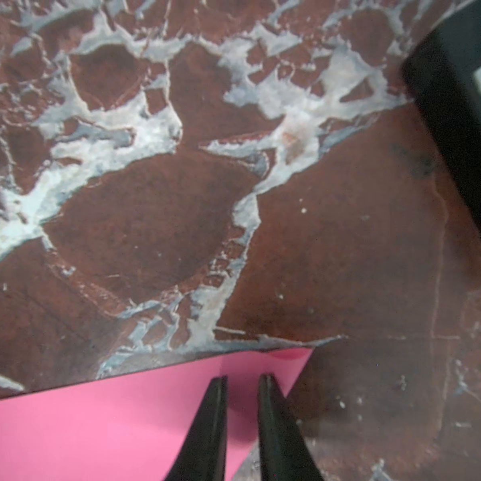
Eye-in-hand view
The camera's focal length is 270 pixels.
**Question:** L/R offset to the paper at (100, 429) from the tips, in meters?
**Answer:** left by 0.054

**Question:** Looking through the gripper camera, what's the vertical distance between the gripper's aim line and the paper, in meters?
**Answer:** down by 0.019

**Question:** Report the depth value at the paper. Answer in meters. Digits only.
**Answer:** 0.102

